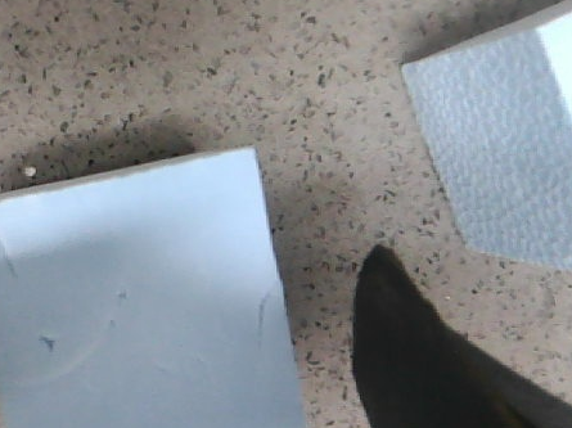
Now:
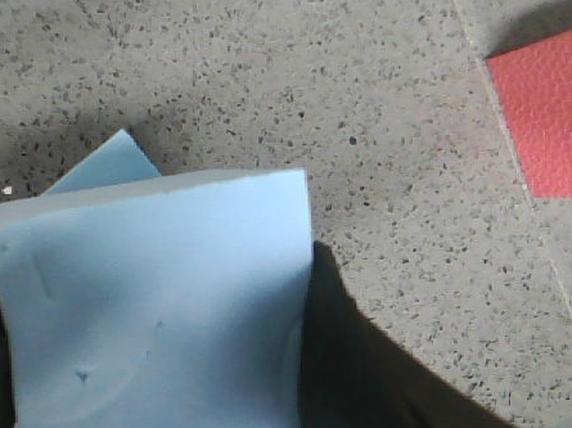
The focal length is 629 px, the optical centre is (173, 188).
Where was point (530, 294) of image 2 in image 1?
out of view
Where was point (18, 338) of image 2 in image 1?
moved
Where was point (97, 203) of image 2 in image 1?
moved
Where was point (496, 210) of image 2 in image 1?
out of view
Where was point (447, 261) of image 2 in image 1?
out of view
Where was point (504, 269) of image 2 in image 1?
out of view
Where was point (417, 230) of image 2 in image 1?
out of view
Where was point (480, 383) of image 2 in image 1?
out of view
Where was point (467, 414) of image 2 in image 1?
on the gripper
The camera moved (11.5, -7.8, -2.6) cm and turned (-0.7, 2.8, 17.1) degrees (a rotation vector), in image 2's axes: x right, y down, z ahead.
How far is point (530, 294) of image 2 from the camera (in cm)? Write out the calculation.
Match in image 1: out of view, so can't triangulate
Depth by eye ≈ 26.0 cm
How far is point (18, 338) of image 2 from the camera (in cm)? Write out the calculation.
Match in image 1: it moved, so can't triangulate
Depth by eye ≈ 10.6 cm
